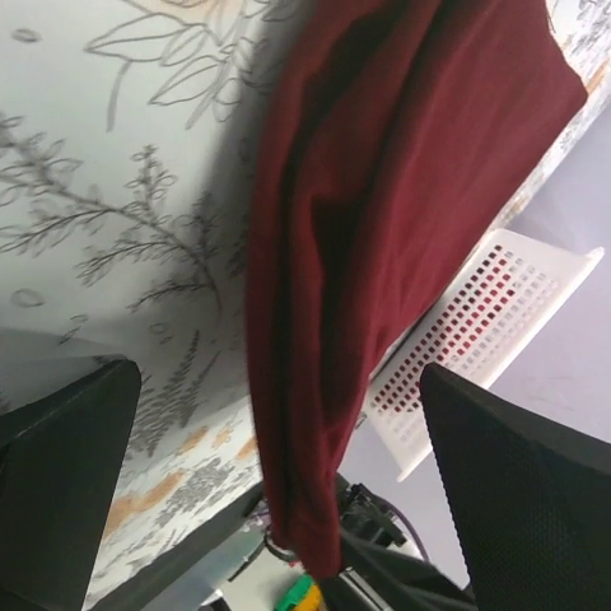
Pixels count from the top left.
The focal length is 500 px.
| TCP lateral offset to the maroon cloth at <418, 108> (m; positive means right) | 0.035 |
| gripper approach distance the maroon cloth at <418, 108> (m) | 0.033 |
